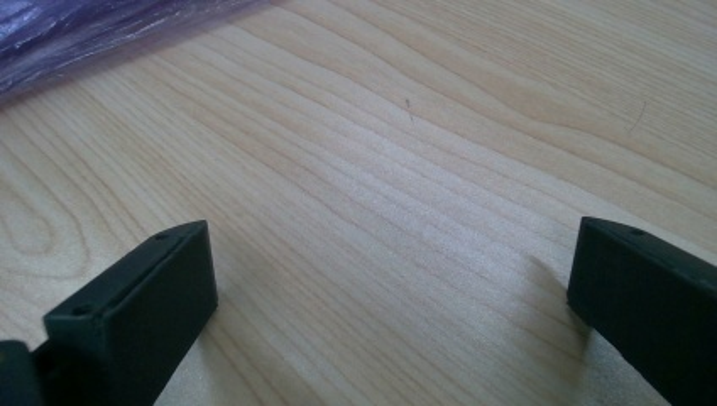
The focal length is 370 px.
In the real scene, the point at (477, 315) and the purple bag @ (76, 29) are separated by 18.0cm, point to point.
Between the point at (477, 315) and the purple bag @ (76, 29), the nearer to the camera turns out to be the point at (477, 315).
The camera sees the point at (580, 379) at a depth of 8.8cm.
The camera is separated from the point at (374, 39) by 14.3cm.
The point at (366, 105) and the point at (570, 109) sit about 7.1cm from each other.
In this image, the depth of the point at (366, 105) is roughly 12.7cm.
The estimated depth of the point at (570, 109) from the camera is 12.7cm.
